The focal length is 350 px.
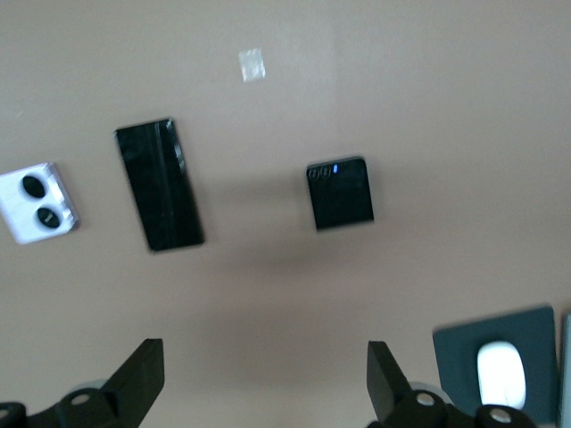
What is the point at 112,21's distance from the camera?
14.73 inches

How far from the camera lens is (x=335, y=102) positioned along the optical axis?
1.290 feet

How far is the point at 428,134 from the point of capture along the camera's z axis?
0.40 meters

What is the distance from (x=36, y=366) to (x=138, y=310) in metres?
0.19

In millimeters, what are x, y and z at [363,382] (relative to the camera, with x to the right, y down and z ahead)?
(109, 238, 496)

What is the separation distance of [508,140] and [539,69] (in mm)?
80

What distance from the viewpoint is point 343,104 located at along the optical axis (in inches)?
15.50

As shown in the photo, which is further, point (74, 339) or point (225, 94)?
point (74, 339)

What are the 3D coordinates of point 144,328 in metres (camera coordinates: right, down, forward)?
(-0.201, 0.154, 0.479)

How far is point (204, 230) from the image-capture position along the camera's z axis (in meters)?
0.44

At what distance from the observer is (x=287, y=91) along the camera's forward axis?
391 mm

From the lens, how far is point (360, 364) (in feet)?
1.60

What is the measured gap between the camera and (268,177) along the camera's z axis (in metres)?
0.42

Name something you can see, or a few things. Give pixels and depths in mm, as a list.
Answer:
- black flip phone [341, 193]: 411 mm

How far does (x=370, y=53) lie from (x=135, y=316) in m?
0.45

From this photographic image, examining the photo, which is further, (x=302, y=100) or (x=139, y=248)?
(x=139, y=248)

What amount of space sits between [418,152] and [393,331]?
241 millimetres
